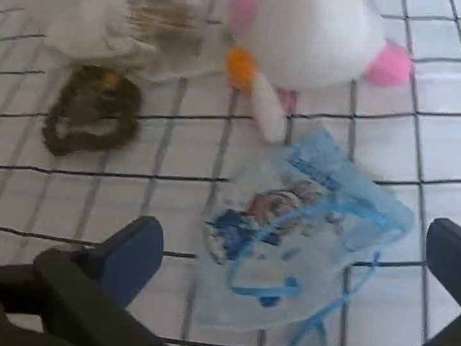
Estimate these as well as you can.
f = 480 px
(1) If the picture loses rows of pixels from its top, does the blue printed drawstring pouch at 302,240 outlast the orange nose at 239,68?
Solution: yes
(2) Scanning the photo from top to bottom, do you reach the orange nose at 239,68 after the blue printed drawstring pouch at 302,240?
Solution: no
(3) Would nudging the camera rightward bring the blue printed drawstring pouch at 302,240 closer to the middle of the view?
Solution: yes
